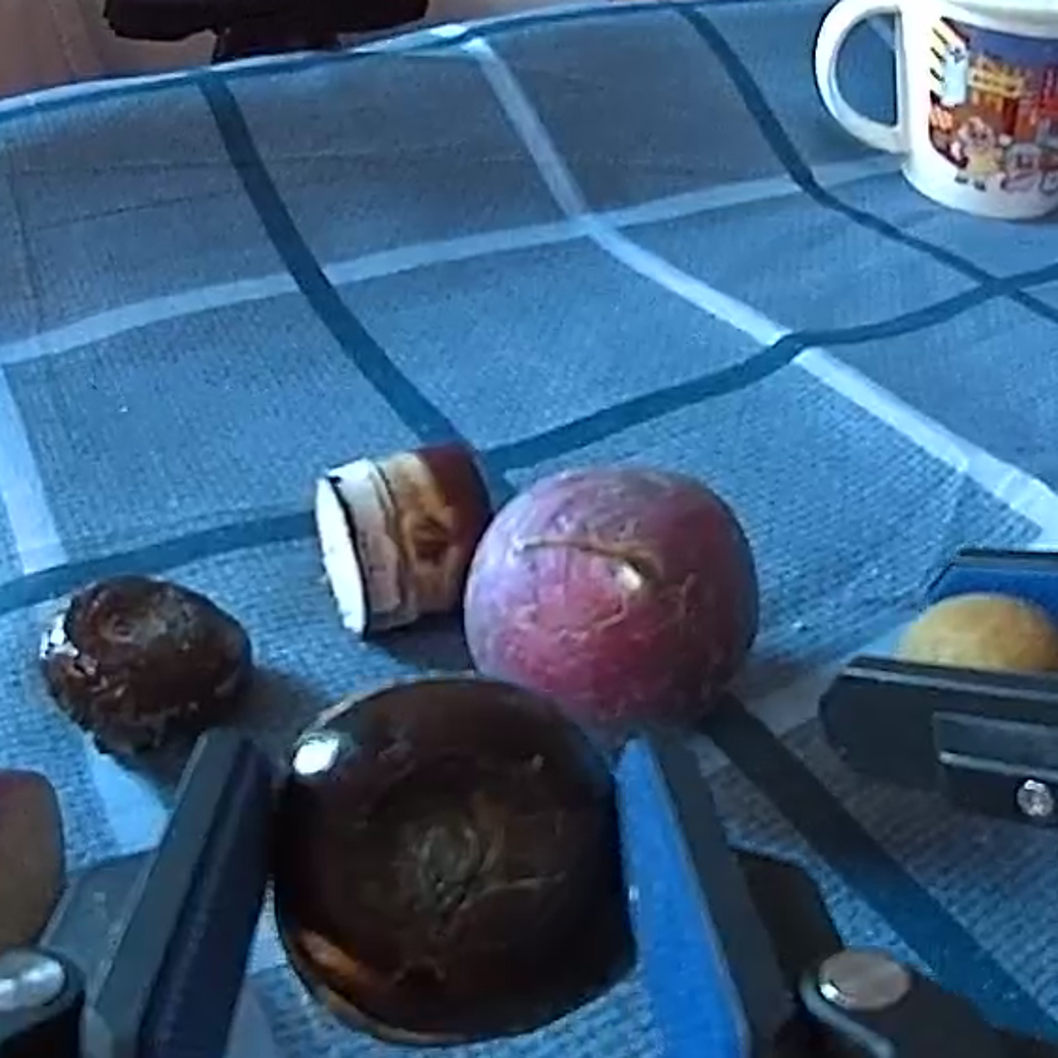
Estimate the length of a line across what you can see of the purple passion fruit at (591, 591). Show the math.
True size ≈ 4.9 cm
Edges: (473, 568), (757, 624)
Size in pixels = sqrt((757 - 473)^2 + (624 - 568)^2) = 289 px
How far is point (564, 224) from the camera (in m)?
0.389
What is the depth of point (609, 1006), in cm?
15.7
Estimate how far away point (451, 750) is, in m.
0.117
